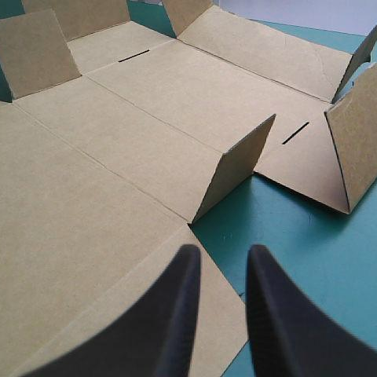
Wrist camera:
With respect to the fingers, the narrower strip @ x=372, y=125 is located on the right.
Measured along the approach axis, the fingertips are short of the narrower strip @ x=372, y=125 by 272 mm.
